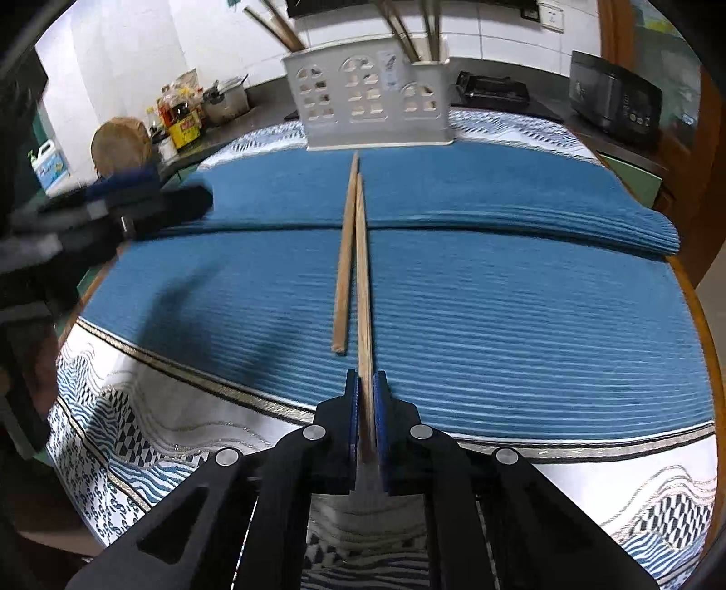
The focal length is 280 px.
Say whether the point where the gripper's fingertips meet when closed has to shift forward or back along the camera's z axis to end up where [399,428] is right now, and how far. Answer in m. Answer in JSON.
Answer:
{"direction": "back", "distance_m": 0.045}

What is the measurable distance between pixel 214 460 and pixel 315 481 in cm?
2.9

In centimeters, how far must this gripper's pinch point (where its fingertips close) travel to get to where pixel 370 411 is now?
1.4

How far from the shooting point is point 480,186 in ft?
0.698

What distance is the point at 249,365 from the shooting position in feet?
0.504

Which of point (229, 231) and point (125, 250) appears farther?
point (125, 250)

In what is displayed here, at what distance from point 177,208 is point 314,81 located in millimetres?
281

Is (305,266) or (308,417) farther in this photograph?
(305,266)

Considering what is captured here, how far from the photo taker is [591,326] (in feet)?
0.418

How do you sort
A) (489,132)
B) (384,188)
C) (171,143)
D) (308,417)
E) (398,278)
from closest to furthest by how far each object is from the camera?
(308,417) < (398,278) < (384,188) < (489,132) < (171,143)

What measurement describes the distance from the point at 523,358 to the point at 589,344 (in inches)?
1.91

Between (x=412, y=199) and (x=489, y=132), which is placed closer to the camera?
(x=412, y=199)

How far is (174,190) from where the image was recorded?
0.080 m

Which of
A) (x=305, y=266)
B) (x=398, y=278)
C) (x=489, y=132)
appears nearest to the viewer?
(x=398, y=278)

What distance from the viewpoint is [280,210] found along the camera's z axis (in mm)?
236

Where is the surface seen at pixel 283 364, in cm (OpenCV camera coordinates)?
(-4.4, 3.1, 15.1)

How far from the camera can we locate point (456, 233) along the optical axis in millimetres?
192

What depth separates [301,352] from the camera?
0.154 meters

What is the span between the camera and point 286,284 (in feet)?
0.617

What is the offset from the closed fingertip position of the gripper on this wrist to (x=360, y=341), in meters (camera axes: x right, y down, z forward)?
(-0.002, -0.019, 0.018)

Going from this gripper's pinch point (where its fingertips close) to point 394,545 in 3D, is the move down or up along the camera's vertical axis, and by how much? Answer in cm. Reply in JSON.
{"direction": "down", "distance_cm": 6.4}

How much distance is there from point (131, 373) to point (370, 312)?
19.6 centimetres

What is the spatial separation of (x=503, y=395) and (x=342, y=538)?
0.329 feet

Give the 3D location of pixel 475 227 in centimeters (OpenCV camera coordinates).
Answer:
(8.4, -6.0, 18.8)

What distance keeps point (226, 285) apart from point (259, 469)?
0.549 ft

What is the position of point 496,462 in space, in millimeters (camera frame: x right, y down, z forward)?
(37, 42, 62)

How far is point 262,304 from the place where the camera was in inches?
7.15
